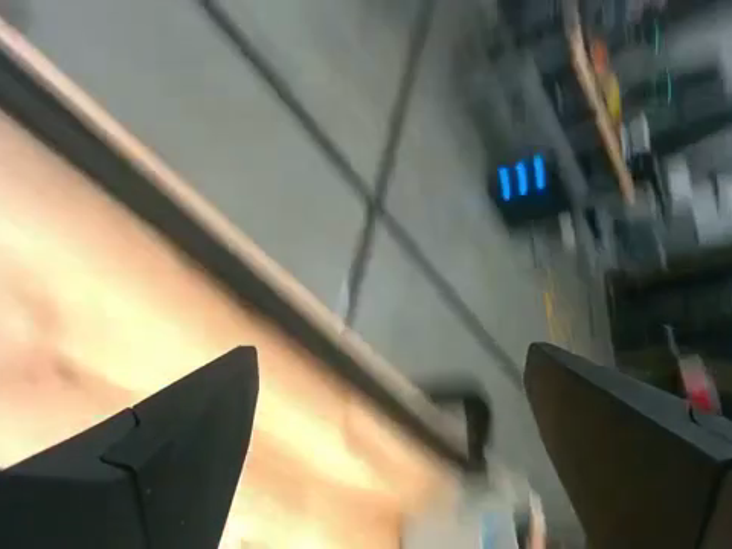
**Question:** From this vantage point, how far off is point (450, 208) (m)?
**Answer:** Approximately 3.02 m.

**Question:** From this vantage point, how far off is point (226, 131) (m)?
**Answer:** Approximately 1.61 m.

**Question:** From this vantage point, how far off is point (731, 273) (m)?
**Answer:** Approximately 4.29 m.

